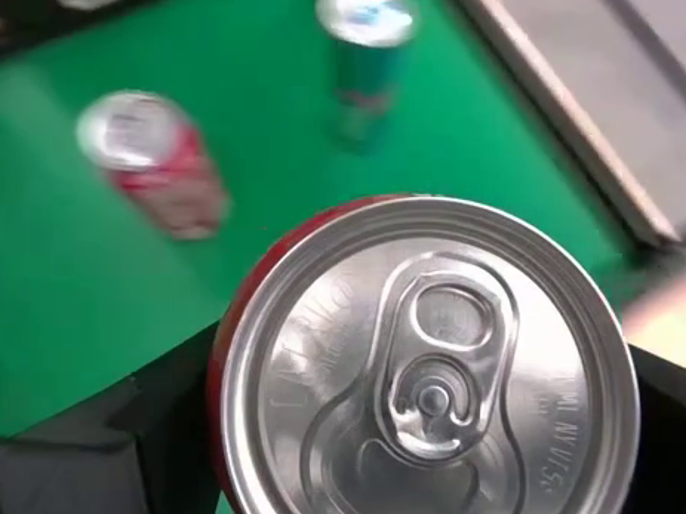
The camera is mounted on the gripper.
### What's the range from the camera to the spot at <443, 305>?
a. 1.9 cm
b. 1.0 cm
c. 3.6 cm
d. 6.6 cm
d. 6.6 cm

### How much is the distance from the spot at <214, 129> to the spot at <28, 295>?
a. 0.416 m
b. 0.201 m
b. 0.201 m

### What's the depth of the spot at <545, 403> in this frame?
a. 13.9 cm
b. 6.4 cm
b. 6.4 cm

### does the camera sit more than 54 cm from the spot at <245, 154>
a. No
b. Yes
a. No

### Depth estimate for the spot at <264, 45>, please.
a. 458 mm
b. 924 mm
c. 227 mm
a. 458 mm

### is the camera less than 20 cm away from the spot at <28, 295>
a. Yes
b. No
b. No

